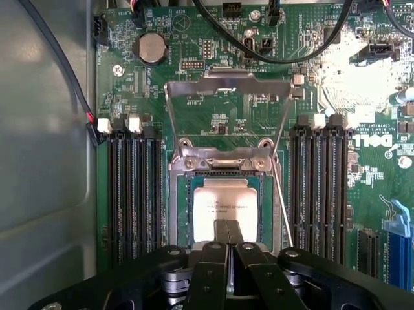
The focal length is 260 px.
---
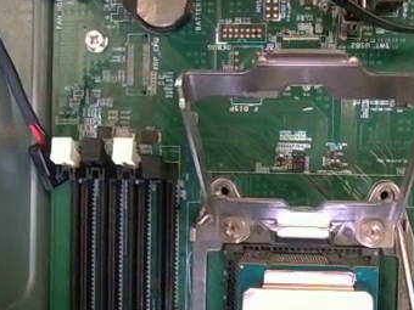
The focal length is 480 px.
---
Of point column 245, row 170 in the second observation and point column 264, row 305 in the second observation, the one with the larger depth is point column 245, row 170 in the second observation.
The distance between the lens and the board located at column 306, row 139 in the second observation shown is 0.163 meters.
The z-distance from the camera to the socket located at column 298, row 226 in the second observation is 0.156 meters.
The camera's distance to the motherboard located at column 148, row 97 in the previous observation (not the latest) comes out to 0.177 meters.
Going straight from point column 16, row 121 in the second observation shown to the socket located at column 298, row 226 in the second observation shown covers 0.099 meters.
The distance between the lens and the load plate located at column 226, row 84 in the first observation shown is 0.118 meters.
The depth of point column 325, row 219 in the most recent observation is 0.154 meters.
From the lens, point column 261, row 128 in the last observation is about 0.167 meters away.
